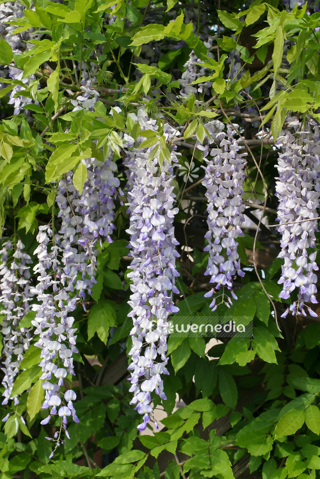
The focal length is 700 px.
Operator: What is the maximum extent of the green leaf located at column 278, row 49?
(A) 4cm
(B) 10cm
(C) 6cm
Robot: (C)
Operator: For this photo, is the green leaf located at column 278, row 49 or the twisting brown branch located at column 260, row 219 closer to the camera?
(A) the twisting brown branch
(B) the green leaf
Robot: (B)
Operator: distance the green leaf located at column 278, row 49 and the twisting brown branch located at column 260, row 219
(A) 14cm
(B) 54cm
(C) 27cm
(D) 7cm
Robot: (C)
